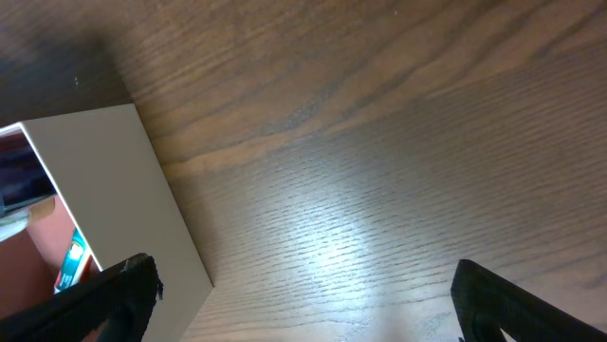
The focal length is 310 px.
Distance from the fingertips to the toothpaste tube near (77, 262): 303 mm.
